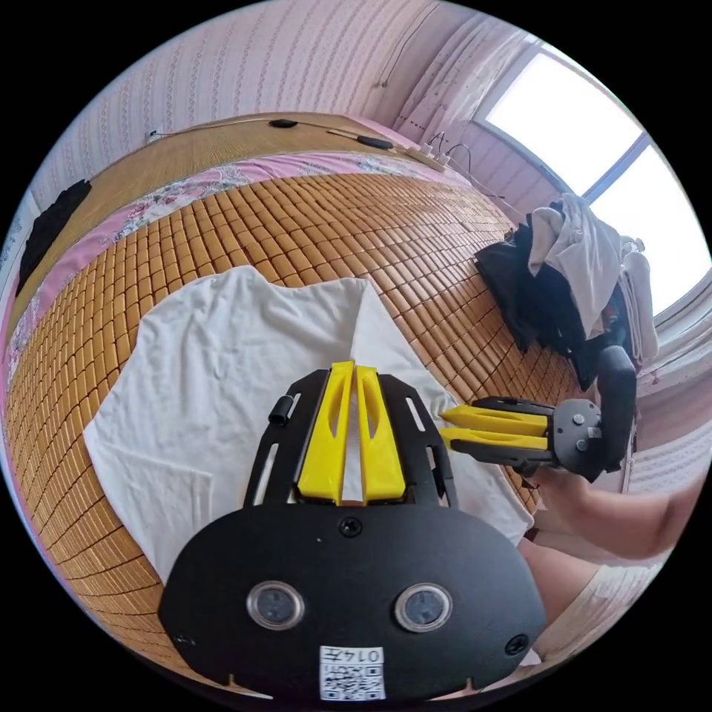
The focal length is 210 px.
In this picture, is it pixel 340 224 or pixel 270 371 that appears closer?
pixel 270 371

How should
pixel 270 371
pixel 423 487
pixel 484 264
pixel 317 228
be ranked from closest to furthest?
1. pixel 423 487
2. pixel 270 371
3. pixel 317 228
4. pixel 484 264

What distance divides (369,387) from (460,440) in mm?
110

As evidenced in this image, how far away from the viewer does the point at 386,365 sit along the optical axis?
9.89 inches

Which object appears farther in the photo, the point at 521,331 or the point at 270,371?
the point at 521,331

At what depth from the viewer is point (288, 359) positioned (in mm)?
221

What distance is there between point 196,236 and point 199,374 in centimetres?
23.6

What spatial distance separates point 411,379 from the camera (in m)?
0.256

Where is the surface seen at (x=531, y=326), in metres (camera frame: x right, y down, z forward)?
(0.379, -0.082, 0.368)

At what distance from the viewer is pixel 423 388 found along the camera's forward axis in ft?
0.844

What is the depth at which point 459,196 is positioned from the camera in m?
0.595

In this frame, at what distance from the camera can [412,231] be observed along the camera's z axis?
38.3 cm

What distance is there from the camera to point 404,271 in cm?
32.8

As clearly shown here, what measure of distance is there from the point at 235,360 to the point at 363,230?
30.6 cm

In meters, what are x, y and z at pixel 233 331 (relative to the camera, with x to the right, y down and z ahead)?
(-0.141, -0.035, 0.206)

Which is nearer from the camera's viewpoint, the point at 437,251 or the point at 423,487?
the point at 423,487

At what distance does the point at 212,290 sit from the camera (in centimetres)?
20.5

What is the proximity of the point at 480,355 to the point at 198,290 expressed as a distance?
1.391 ft

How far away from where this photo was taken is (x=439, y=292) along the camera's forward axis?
33.9cm

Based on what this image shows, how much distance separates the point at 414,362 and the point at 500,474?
0.748 ft

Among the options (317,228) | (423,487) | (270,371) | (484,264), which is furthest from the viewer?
(484,264)

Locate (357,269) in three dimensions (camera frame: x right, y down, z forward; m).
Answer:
(-0.005, -0.141, 0.296)

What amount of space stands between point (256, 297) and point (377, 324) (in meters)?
0.153
